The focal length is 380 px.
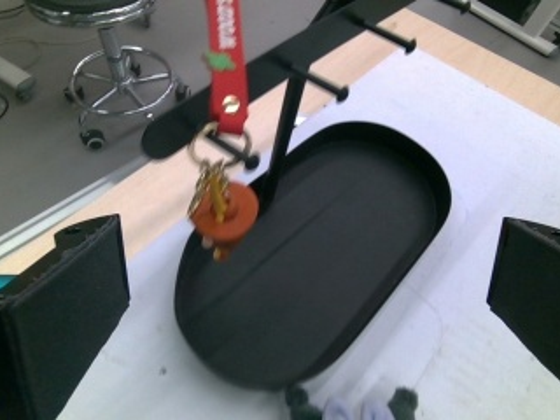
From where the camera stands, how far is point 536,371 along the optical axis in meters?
0.31

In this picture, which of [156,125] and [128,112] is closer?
[156,125]

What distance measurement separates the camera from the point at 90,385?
270 millimetres

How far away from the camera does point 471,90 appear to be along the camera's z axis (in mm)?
504

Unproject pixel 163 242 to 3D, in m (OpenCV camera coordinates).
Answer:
(-0.104, 0.029, 0.337)

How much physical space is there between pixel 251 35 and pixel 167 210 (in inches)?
54.39

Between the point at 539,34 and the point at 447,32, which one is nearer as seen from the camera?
the point at 447,32

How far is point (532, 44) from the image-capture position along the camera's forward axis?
5.619 ft

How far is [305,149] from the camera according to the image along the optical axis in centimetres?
38.9

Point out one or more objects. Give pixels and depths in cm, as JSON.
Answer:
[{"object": "red strap keychain", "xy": [226, 60], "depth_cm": 17.4}, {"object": "orange charm", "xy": [223, 214], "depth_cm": 21.3}]

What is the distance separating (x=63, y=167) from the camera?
1115mm

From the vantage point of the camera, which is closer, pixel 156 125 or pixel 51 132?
pixel 156 125

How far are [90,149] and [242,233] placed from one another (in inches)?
43.96

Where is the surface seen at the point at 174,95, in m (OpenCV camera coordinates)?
(-0.370, -0.401, 1.316)

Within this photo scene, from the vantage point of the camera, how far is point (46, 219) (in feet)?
3.33

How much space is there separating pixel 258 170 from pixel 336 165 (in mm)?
84

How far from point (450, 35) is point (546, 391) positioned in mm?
516

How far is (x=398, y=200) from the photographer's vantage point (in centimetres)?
39.1
